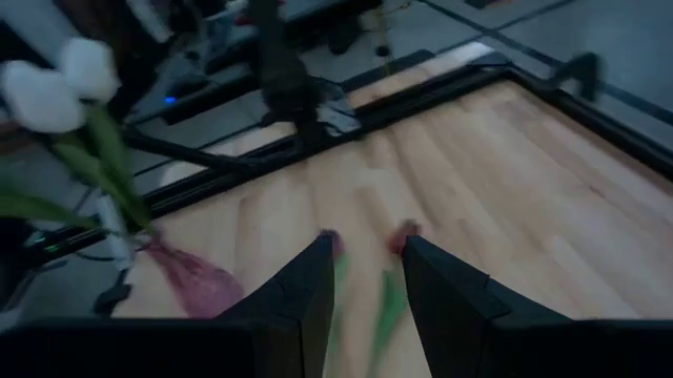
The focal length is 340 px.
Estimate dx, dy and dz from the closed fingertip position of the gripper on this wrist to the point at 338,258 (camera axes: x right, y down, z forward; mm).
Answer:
(-13, 68, 322)

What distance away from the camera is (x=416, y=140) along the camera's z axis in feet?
1.818

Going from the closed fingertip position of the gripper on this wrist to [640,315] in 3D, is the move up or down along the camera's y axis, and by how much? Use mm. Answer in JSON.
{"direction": "down", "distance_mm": 87}

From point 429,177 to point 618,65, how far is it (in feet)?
6.571

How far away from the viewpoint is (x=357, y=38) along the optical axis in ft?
10.660

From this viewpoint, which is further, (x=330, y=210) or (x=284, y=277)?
(x=330, y=210)

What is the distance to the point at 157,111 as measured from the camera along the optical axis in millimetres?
901

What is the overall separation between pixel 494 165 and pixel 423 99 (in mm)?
209

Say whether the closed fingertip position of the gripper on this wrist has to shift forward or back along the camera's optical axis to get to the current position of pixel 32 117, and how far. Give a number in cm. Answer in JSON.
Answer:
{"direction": "forward", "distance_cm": 11.0}

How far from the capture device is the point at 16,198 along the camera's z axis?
0.255 meters

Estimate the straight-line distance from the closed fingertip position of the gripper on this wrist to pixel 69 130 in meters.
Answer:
0.253

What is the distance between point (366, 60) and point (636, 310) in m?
2.802

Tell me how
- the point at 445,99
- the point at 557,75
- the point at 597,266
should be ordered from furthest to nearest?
the point at 445,99, the point at 557,75, the point at 597,266

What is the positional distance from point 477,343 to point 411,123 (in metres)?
0.560

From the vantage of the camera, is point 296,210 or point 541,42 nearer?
point 296,210

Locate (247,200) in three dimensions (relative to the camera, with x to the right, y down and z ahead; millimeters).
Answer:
(-159, 17, 588)

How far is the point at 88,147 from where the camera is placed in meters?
0.277

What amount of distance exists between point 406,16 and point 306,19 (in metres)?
2.918

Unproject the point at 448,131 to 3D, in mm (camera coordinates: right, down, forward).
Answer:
(173, -93, 543)

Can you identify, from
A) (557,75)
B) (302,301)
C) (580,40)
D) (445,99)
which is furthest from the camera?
(580,40)

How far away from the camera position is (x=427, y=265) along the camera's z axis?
8.5 cm

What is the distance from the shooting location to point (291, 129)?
68.4 centimetres

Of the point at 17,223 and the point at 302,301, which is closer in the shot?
the point at 302,301

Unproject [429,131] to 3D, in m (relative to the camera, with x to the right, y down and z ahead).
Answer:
(0.147, -0.096, 0.560)

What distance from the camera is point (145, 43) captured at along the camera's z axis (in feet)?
12.321

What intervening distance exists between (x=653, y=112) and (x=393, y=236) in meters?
1.767

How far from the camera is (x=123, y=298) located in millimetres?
505
